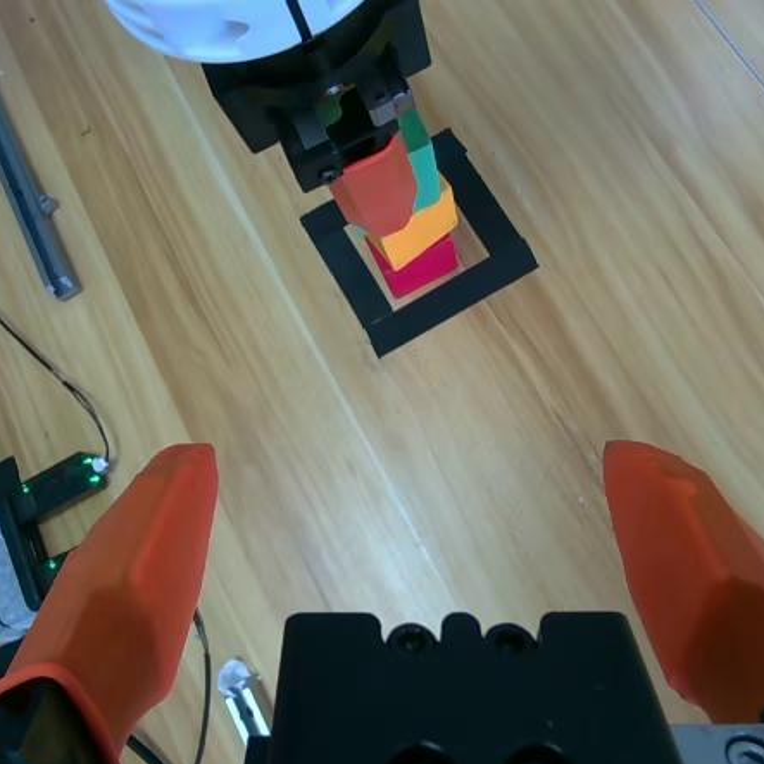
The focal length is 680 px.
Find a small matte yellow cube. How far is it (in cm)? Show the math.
Location: (432, 223)
Opposite edges: (384, 255), (453, 199)
Size in the image = √((453 − 384)² + (255 − 199)²) = 89 px
Actual size ≈ 4.2 cm
Distance = focal length × actual size / size in the image = 680 × 4.2 / 89 = 32.1 cm
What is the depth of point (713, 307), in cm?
35.1
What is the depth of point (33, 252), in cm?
41.8
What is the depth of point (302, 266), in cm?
39.8
